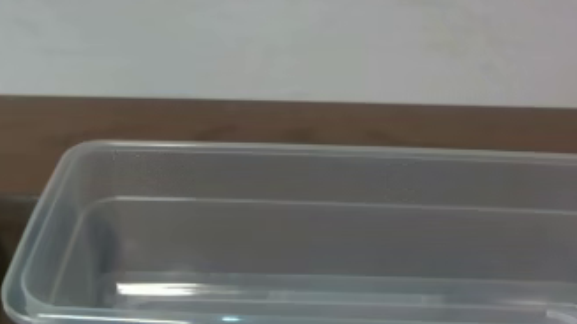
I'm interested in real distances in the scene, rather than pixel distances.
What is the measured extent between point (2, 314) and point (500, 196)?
0.29 meters

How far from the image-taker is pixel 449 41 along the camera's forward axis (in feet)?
2.00

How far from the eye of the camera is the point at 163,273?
346mm

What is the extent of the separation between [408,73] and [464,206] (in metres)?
0.31

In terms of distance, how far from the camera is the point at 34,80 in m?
0.58

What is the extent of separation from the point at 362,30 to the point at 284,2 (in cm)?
8.4

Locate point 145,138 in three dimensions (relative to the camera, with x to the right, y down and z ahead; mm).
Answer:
(-134, -22, 522)

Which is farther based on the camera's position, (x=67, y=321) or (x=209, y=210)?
(x=209, y=210)

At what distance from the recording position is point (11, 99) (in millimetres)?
572

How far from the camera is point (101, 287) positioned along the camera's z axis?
325 mm

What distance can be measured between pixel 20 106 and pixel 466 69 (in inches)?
18.24

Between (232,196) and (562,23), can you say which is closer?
(232,196)

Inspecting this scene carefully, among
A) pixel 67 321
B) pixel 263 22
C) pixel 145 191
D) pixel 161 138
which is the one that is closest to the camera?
pixel 67 321

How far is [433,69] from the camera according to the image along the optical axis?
0.62 m

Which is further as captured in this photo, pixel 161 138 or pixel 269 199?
pixel 161 138

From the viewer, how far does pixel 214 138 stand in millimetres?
533

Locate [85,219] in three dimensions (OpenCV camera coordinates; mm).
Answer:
(-108, 31, 292)

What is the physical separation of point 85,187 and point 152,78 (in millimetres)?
323

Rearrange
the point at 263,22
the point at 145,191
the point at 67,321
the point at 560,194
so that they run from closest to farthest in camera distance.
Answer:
the point at 67,321 < the point at 145,191 < the point at 560,194 < the point at 263,22

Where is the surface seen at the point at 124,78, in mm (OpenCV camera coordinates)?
(-174, -89, 590)

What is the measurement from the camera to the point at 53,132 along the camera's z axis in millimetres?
517

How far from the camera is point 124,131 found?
0.53 meters

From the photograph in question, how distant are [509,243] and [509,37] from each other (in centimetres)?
32.4
